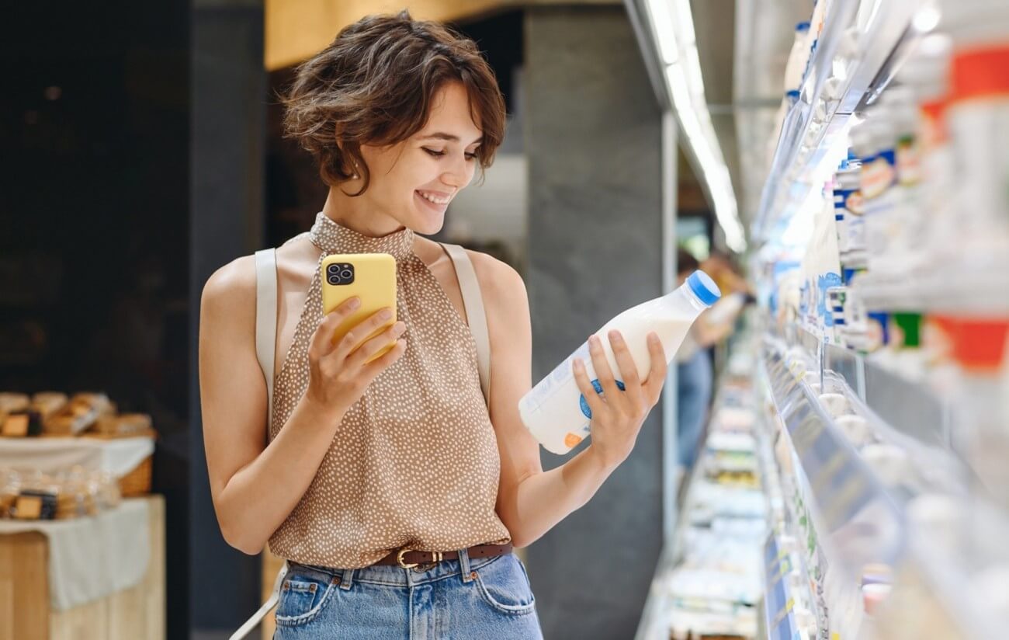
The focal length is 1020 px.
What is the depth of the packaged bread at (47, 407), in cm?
331.1
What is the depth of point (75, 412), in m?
3.34
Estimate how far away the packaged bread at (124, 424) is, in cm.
338.1
